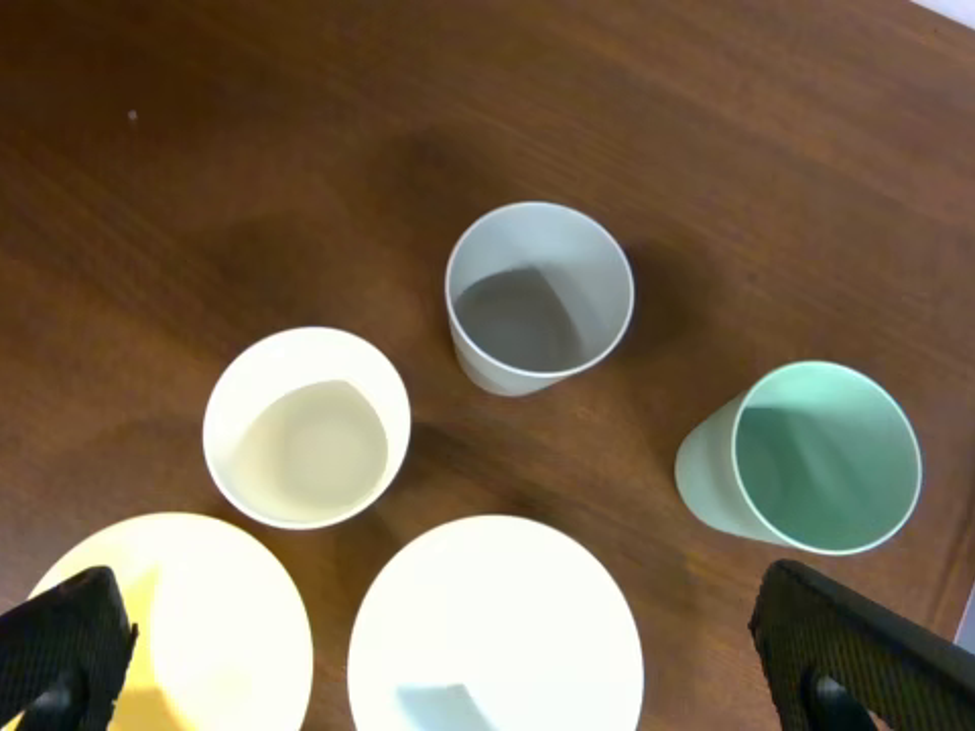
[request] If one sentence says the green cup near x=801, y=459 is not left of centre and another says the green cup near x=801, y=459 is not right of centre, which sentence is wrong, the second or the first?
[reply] The second
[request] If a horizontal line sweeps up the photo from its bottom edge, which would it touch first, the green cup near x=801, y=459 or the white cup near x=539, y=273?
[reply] The green cup
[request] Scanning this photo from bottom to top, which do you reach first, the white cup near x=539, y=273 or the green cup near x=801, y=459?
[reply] The green cup
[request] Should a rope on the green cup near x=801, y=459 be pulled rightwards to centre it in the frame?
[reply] No
